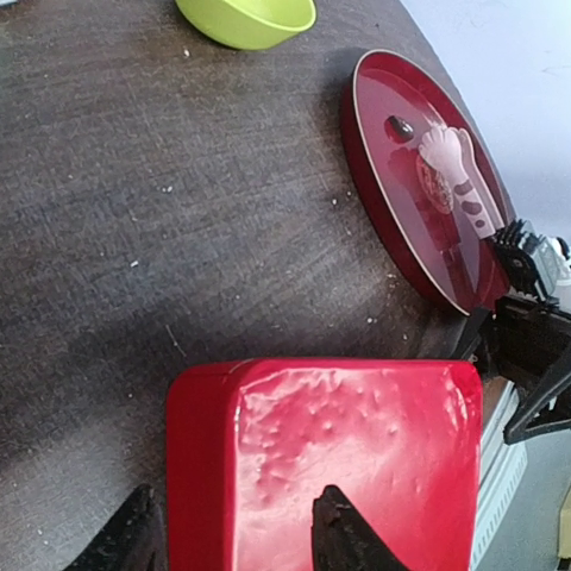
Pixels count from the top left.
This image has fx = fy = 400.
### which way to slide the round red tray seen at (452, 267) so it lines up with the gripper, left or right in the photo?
left

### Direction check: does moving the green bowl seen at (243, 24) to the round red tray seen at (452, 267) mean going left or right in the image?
right

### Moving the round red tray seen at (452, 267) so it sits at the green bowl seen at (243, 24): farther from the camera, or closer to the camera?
closer

